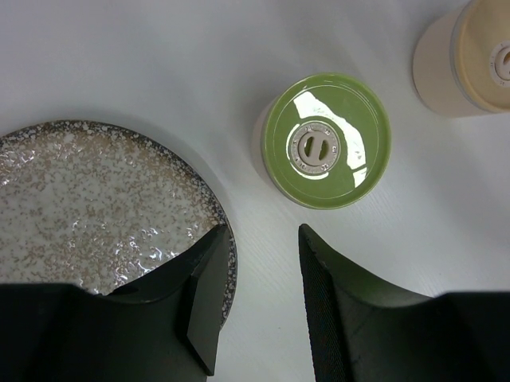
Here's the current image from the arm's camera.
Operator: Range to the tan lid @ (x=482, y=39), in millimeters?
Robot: 279 millimeters
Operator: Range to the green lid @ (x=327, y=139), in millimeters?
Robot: 264 millimeters
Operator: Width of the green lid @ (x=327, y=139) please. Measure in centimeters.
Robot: 11.4 centimeters
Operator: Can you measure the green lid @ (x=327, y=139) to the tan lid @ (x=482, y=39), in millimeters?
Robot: 174 millimeters
